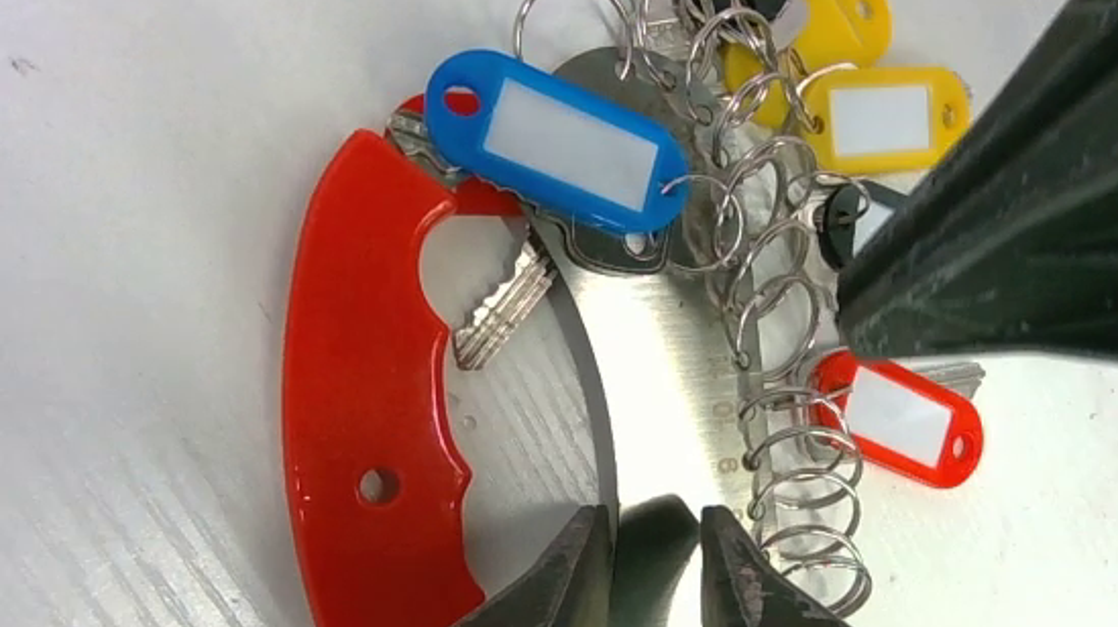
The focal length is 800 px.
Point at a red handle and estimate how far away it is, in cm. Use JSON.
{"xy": [377, 477], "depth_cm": 13.0}
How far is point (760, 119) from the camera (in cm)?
16.4
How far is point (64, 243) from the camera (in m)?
0.12
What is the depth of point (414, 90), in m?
0.14
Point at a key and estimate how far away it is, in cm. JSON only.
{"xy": [491, 324], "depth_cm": 14.3}
